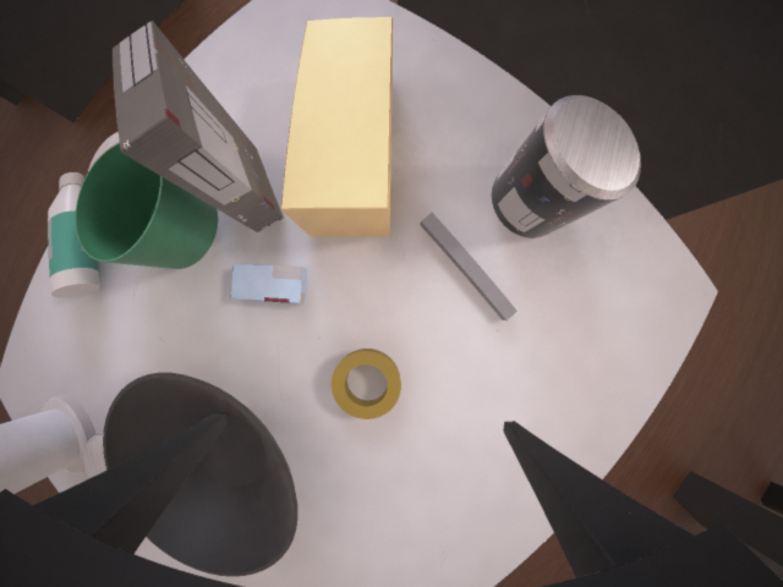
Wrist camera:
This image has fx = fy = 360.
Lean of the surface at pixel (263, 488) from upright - 35 deg
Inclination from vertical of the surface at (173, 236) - 3 deg
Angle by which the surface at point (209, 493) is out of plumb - 35 deg
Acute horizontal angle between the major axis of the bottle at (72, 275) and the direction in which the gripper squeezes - 75 deg
